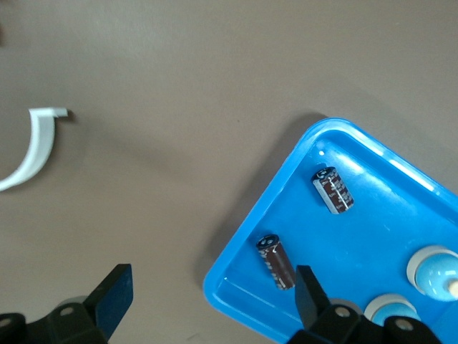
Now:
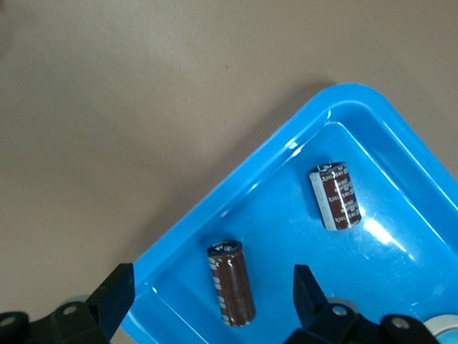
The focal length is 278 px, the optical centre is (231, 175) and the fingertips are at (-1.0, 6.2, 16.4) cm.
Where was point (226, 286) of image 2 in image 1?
[275, 266]
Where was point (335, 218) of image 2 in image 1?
[336, 206]
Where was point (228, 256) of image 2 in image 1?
[272, 247]
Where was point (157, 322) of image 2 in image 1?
[235, 299]
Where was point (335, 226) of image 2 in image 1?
[337, 211]
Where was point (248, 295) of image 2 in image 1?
[290, 267]
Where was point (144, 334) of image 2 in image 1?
[229, 308]
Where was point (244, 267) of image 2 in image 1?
[283, 250]
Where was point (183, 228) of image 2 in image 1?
[239, 238]
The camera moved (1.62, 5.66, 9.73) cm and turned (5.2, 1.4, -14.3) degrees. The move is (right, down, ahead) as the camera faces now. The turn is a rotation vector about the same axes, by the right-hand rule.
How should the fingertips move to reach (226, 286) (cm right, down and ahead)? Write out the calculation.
In image 1: (275, 266)
Lens distortion: small
Corrected for the turn = (275, 266) rotated by (-5.2, -1.4, 14.3) degrees = (242, 302)
Disparity in x = 242 - 226 = 16 px
Pixels from centre = 242 - 231 = 11 px
Depth = (focal length * move right - pixels from centre * move ahead) / disparity = (278 * 1.62 - 11 * 9.73) / 16 = (450.36 - 107.03) / 16 = 343.33 / 16 = 21.5 cm
Right of the camera = (x - centre x) * depth / focal length = (226 - 231) * 21.5 / 278 = -0.4 cm
Down from the camera = (y - centre y) * depth / focal length = (286 - 175) * 21.5 / 278 = 8.6 cm
Offset = (right, down, depth) - fingertips = (-0.4, 8.6, 21.5) - (-1.0, 6.2, 16.4) = (0.6, 2.4, 5.1) cm
Between the fingers? no
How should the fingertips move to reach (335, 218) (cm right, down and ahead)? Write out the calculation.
In image 1: (336, 206)
Lens distortion: small
Corrected for the turn = (336, 206) rotated by (-5.2, -1.4, 14.3) degrees = (316, 256)
Disparity in y = 256 - 218 = 38 px
Pixels from centre = 256 - 175 = 81 px
Depth = (focal length * move down - pixels from centre * move ahead) / disparity = (278 * 5.66 - 81 * 9.73) / 38 = (1573.48 - 788.13) / 38 = 785.35 / 38 = 20.7 cm
Right of the camera = (x - centre x) * depth / focal length = (335 - 231) * 20.7 / 278 = 7.7 cm
Down from the camera = (y - centre y) * depth / focal length = (218 - 175) * 20.7 / 278 = 3.2 cm
Offset = (right, down, depth) - fingertips = (7.7, 3.2, 20.7) - (-1.0, 6.2, 16.4) = (8.7, -3.0, 4.3) cm
Between the fingers? no
